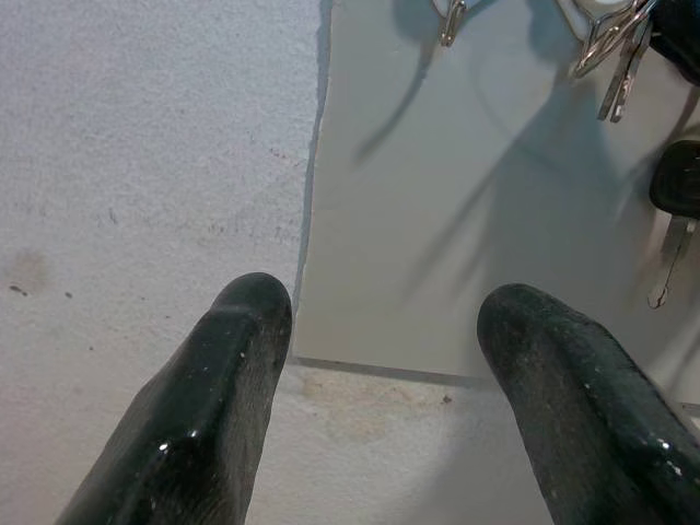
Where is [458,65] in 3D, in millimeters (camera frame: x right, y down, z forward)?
(46, -87, 199)

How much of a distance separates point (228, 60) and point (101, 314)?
0.150 m

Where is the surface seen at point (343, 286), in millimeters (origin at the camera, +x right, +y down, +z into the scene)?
(-6, 13, 235)

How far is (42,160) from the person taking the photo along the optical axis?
0.703 ft

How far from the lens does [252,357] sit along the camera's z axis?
73mm

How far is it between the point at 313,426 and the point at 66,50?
22.8 centimetres

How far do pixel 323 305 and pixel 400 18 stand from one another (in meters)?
0.141

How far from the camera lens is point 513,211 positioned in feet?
0.723

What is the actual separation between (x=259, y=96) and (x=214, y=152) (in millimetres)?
34

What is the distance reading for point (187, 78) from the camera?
0.202 m

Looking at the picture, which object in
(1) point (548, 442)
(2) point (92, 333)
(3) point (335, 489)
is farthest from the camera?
(3) point (335, 489)

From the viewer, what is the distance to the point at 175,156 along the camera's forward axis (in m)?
0.214

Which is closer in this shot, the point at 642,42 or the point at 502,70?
the point at 642,42

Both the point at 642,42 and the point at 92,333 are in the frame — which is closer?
the point at 642,42

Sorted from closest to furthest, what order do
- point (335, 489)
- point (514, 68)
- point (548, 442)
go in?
point (548, 442)
point (514, 68)
point (335, 489)

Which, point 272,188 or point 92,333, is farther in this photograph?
point 92,333

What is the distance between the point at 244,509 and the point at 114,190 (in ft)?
0.630

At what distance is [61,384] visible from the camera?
10.13 inches

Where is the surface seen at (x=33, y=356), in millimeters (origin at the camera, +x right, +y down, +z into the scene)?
(-181, 54, 250)

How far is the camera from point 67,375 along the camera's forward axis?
25.5 cm

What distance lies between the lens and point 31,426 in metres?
0.267

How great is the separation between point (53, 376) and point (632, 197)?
325mm

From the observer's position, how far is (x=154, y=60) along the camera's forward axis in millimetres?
200
